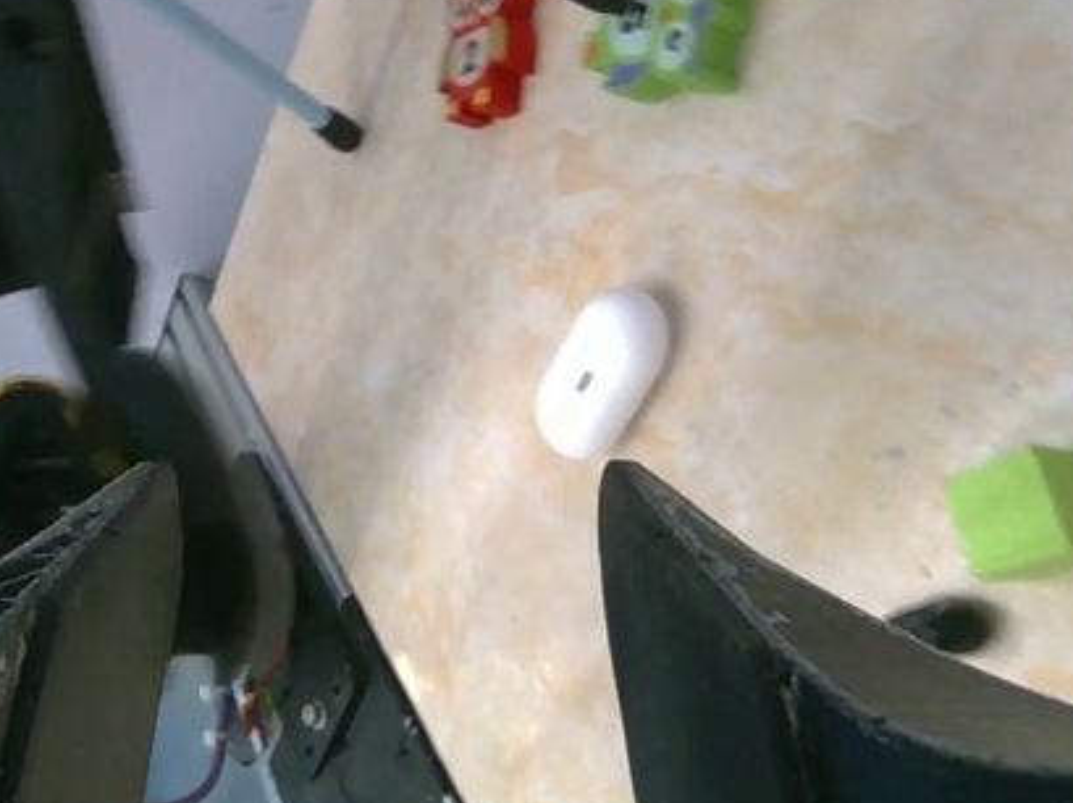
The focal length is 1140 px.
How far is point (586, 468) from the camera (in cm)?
43.0
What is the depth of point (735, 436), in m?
0.369
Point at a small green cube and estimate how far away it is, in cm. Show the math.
Pixel: (1034, 513)
Edges: (1013, 452), (1052, 569)
Size in pixels = √((1052 - 1013)² + (569 - 452)²) = 123 px
Real size ≈ 2.7 cm
Depth = focal length · real size / size in pixels = 1140 · 2.7 / 123 = 25.0 cm
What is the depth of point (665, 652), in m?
0.110
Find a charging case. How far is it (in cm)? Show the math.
Pixel: (609, 358)
Edges: (555, 450), (648, 295)
Size in pixels = √((648 - 555)² + (450 - 295)²) = 181 px
Real size ≈ 6.6 cm
Depth = focal length · real size / size in pixels = 1140 · 6.6 / 181 = 41.6 cm
